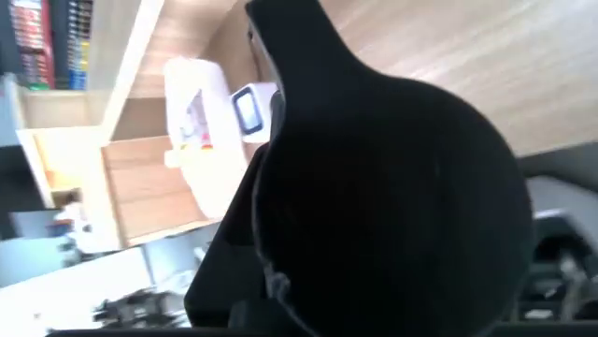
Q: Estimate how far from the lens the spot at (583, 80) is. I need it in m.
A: The camera is 0.283m from the spot at (583, 80).
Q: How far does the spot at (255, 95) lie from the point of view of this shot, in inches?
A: Close to 23.5in.
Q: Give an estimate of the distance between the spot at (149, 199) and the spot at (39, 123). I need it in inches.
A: Looks like 14.8in.
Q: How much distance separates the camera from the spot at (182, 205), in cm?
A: That's 107.3cm.
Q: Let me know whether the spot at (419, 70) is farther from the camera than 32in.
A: nope
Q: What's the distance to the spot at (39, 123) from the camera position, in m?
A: I'd say 0.881m.
